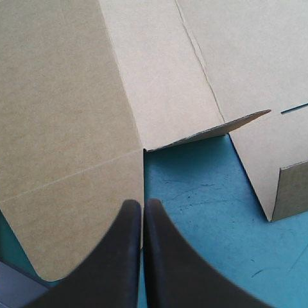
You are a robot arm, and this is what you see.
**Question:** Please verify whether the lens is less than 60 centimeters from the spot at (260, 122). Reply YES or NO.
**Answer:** YES

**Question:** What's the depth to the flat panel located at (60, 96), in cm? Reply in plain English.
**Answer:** About 37.9 centimeters from the camera.

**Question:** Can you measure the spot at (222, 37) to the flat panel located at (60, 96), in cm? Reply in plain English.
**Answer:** ~21.1 centimeters

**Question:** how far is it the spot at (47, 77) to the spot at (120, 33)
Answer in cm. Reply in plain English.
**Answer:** It comes to 10.8 centimeters.

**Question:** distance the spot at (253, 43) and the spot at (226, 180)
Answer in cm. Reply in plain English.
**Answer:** It's about 17.1 centimeters.

